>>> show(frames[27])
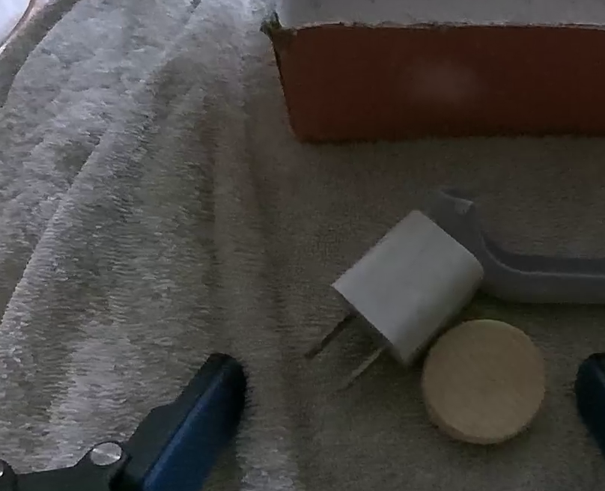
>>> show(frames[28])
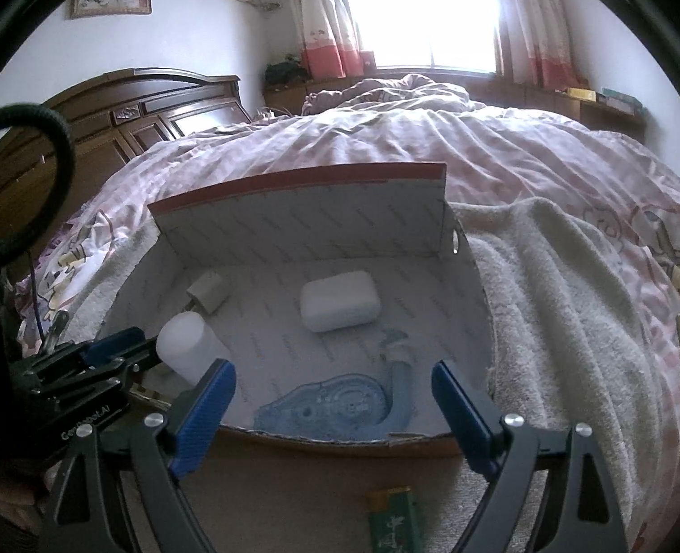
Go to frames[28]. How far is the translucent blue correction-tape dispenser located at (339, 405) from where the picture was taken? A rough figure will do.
141 millimetres
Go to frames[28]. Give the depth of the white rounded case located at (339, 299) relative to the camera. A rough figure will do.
189 millimetres
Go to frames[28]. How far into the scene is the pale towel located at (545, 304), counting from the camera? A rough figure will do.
168 millimetres
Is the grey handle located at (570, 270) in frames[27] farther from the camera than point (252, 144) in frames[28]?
No
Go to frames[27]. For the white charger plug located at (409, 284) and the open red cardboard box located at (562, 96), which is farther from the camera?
The open red cardboard box
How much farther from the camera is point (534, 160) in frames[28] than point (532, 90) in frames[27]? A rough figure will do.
187 millimetres
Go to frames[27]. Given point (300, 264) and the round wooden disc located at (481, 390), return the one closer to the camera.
The round wooden disc located at (481, 390)
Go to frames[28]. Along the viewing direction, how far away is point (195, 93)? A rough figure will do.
1216 millimetres
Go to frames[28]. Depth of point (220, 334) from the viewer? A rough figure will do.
206 millimetres
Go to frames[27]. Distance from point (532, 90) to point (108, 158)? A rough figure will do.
149 millimetres
